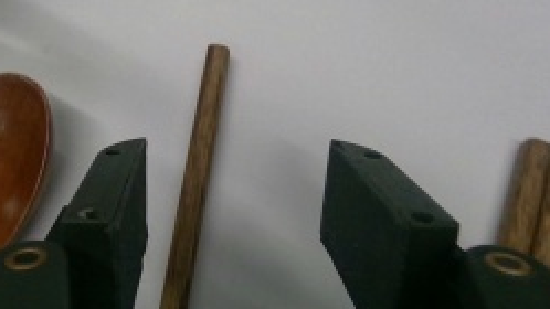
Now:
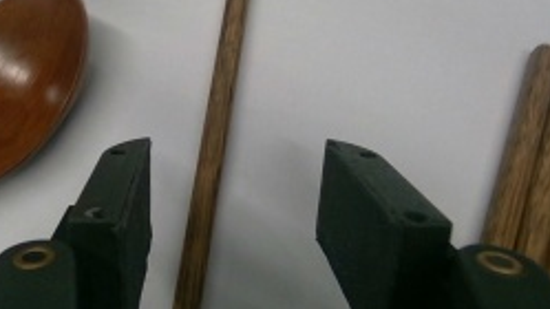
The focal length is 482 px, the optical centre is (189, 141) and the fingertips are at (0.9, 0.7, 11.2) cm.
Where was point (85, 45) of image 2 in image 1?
[48, 139]
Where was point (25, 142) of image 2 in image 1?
out of view
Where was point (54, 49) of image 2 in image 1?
[16, 145]
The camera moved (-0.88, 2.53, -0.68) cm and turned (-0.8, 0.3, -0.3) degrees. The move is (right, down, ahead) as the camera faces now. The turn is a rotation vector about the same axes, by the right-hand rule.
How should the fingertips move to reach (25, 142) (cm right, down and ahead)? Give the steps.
In image 1: out of view, so can't triangulate
Depth ≈ 12.6 cm
Right of the camera = (x - centre x) * depth / focal length = (25 - 189) * 12.6 / 482 = -4.3 cm
Down from the camera = (y - centre y) * depth / focal length = (142 - 141) * 12.6 / 482 = 0.0 cm
From the fingertips = (right, down, depth) - fingertips = (-4.3, 0.0, 12.6) - (0.9, 0.7, 11.2) = (-5.2, -0.7, 1.4) cm
If I closed now, would that point be between the fingertips? no
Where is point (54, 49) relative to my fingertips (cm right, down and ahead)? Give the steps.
In image 1: (16, 145)
Lens distortion: small
Corrected for the turn = (16, 145) rotated by (0.8, -0.3, 0.3) degrees = (13, 137)
Parallax in y = 137 - 49 = 88 px
Pixels from centre = 137 - 141 = -4 px
Depth = (focal length * move down - pixels from centre * move ahead) / parallax = (482 * 2.53 - (-4) * (-0.68)) / 88 = (1219.46 - 2.72) / 88 = 1216.74 / 88 = 13.8 cm
Right of the camera = (x - centre x) * depth / focal length = (54 - 189) * 13.8 / 482 = -3.9 cm
Down from the camera = (y - centre y) * depth / focal length = (49 - 141) * 13.8 / 482 = -2.6 cm
From the fingertips = (right, down, depth) - fingertips = (-3.9, -2.6, 13.8) - (0.9, 0.7, 11.2) = (-4.8, -3.3, 2.6) cm
If I closed now, would that point be between the fingertips? no
